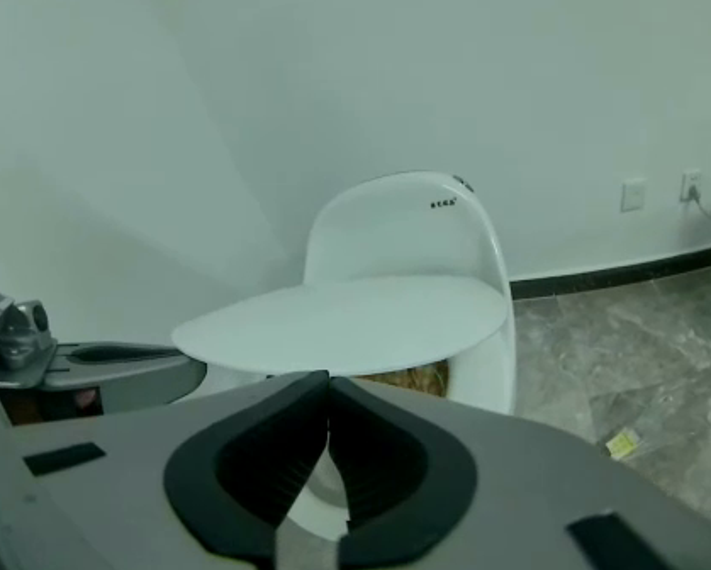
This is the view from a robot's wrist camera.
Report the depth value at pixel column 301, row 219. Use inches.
34.9 in.
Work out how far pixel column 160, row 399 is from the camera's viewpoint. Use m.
Close to 0.122 m.
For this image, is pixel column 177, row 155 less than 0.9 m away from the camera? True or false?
True
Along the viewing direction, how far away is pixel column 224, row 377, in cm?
71.7 cm, roughly.
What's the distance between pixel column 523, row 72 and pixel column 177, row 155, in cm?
Around 95.0 cm.
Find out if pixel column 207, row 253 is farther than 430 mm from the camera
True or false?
True
